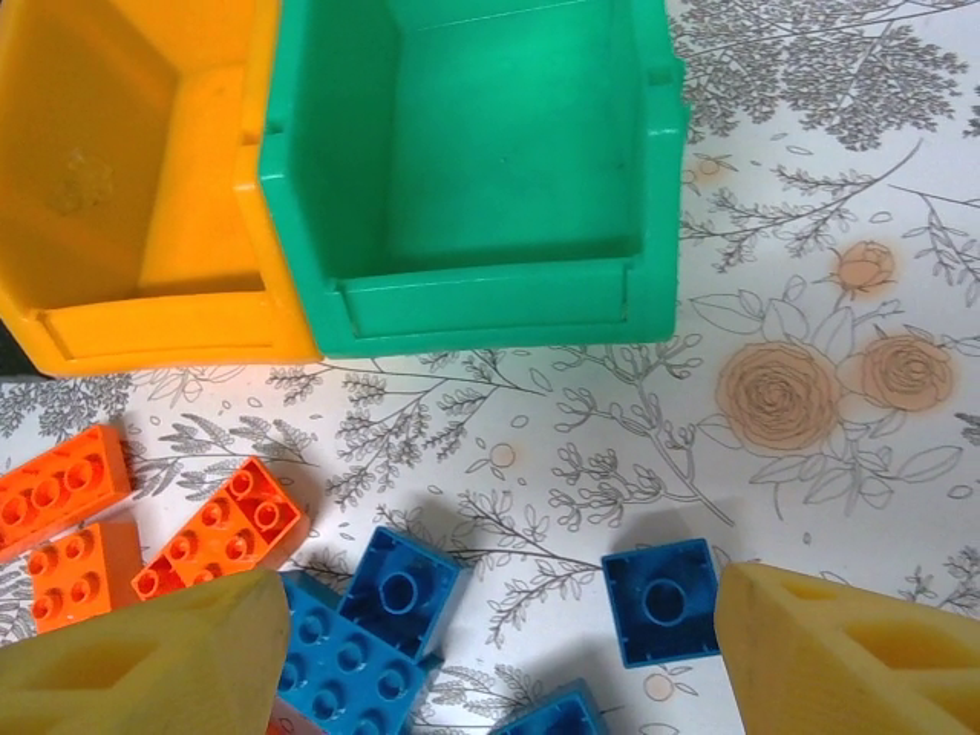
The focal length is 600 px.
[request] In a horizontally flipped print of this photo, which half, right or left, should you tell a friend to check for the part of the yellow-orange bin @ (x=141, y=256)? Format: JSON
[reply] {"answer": "right"}
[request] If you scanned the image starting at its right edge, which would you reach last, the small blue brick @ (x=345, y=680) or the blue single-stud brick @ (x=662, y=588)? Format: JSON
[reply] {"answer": "the small blue brick"}
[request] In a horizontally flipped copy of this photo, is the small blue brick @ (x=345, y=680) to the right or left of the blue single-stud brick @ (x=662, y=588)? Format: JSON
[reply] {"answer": "right"}
